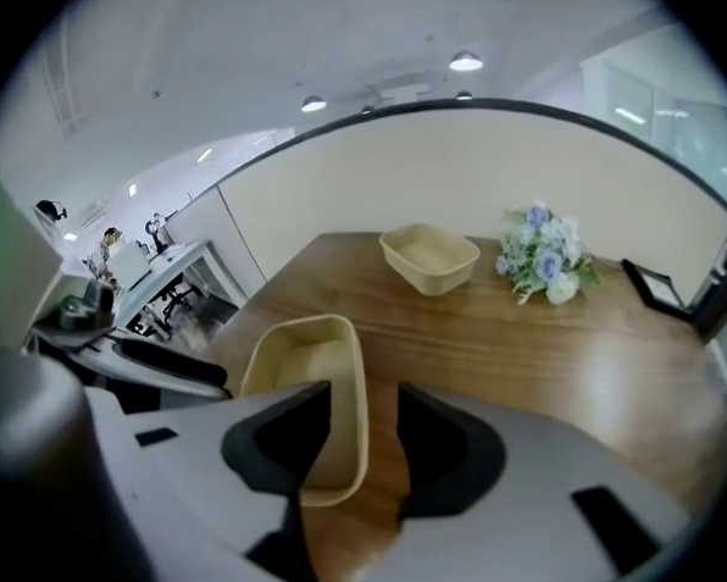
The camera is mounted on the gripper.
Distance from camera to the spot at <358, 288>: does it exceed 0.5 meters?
No
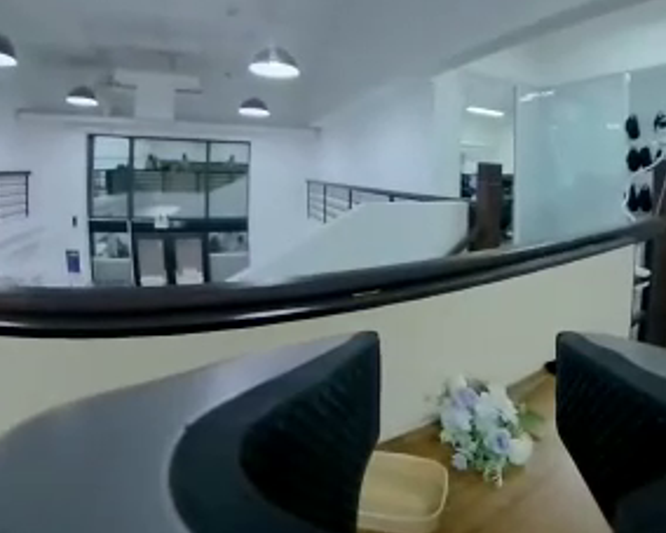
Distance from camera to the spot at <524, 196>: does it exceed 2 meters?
Yes
